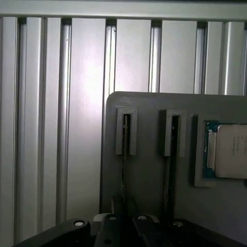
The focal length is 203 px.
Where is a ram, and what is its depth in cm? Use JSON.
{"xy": [123, 170], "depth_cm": 16.8}
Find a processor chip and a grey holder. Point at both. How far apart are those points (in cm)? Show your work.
Processor chip: at (238, 152), depth ≈ 15.5 cm
Grey holder: at (149, 195), depth ≈ 17.0 cm
Offset in the image plane ≈ 7.7 cm
Depth offset = 17.0 − 15.5 = 1.5 cm
Distance = √(offset in the image plane² + depth offset²) = √(7.7² + 1.5²) = 7.8 cm
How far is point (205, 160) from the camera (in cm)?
15.9
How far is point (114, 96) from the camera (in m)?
0.172
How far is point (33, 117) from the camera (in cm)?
17.5
